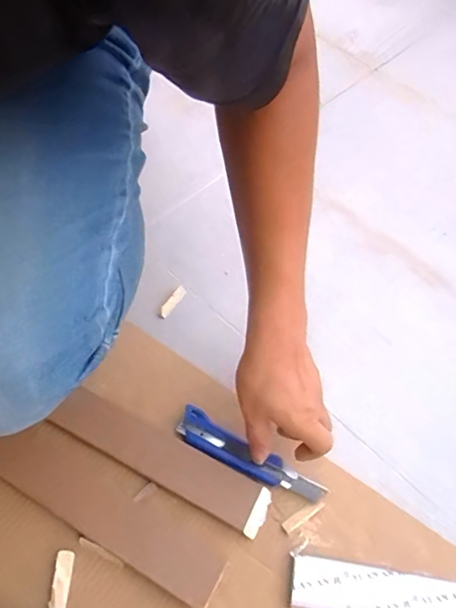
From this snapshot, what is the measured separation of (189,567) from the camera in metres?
0.49

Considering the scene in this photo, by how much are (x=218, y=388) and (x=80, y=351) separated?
11.09 inches

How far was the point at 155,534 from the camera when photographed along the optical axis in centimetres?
50.5

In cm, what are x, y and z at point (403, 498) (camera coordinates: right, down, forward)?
(19.8, 22.0, 55.9)

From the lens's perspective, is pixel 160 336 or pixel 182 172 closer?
pixel 160 336

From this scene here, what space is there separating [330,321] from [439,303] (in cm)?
17.2

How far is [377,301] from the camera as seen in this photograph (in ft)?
2.28

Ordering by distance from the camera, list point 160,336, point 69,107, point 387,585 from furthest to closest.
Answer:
point 160,336 → point 387,585 → point 69,107

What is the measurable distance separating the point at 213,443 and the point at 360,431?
7.06 inches

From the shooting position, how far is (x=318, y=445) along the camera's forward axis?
0.48 metres

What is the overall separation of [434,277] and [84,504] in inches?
22.01

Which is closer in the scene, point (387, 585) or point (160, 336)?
point (387, 585)

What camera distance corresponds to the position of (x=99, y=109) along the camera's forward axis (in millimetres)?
369

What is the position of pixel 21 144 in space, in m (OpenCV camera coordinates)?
(-0.134, -0.104, 0.322)

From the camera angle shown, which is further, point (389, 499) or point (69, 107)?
point (389, 499)

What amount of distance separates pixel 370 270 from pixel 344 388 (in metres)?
0.20

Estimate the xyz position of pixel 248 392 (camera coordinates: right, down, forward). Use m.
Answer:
(0.019, 0.082, 0.460)

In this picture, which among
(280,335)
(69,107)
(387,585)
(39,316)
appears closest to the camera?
(39,316)

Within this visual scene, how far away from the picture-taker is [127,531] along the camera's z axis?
499mm

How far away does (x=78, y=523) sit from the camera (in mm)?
500

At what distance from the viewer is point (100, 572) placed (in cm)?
49.5

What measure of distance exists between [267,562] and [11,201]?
42.5 cm

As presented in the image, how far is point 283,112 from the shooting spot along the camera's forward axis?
39.2 cm
